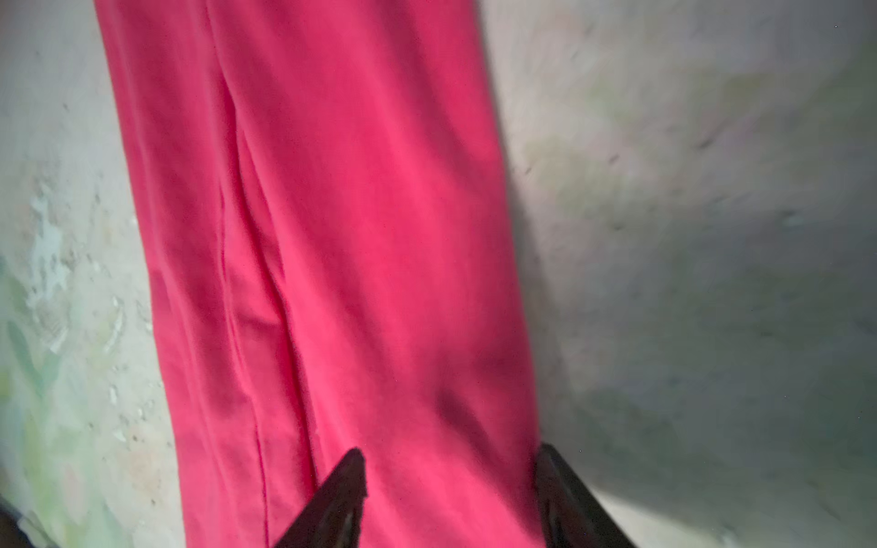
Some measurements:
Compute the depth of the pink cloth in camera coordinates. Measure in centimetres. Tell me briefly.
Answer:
Somewhere near 11.6 cm.
